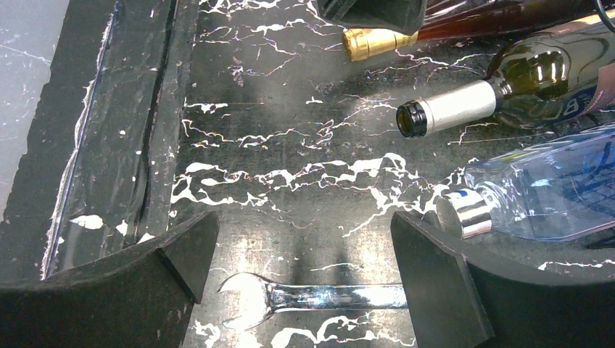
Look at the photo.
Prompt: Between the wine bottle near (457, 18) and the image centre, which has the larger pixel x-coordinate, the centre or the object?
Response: the object

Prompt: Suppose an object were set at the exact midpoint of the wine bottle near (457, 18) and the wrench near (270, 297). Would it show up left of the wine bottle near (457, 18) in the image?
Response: yes

